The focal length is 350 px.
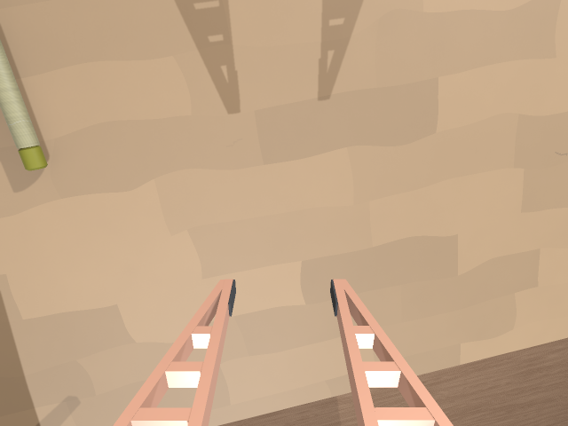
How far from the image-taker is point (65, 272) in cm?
19.4

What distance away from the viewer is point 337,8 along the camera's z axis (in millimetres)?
173

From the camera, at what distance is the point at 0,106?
0.158 metres

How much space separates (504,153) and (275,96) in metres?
0.144

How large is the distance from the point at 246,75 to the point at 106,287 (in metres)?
0.142

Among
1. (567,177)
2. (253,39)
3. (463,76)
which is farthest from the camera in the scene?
(567,177)

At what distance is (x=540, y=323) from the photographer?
25.8 cm

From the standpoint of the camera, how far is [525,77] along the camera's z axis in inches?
7.81

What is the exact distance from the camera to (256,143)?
188 millimetres

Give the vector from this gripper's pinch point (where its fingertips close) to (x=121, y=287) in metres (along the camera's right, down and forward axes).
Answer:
(-0.094, 0.015, 0.065)

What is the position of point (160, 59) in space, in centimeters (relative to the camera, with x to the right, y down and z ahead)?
(-6.0, -7.5, 16.9)

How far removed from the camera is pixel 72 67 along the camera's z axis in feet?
0.540

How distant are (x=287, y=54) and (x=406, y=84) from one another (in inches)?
2.67

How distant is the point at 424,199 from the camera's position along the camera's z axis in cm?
21.3

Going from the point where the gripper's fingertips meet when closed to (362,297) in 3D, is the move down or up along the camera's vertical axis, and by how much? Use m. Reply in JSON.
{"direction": "down", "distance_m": 0.027}

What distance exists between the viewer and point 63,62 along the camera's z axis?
6.44 inches

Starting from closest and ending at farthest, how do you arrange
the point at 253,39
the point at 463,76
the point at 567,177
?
the point at 253,39 < the point at 463,76 < the point at 567,177

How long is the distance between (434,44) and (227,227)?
0.493ft

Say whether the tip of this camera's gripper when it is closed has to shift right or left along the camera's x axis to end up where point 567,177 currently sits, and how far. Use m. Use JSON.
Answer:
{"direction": "right", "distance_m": 0.182}

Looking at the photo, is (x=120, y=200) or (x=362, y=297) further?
(x=362, y=297)

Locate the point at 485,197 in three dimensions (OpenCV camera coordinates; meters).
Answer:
(0.126, -0.010, 0.219)

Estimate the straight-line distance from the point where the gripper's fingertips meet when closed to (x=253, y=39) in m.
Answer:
0.121

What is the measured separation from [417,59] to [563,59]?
0.290 ft

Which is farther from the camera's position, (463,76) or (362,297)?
(362,297)

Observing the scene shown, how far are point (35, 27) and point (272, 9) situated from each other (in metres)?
0.109

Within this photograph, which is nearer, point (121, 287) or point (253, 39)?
point (253, 39)

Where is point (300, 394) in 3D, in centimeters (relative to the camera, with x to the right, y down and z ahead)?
(1.2, 12.8, 24.6)
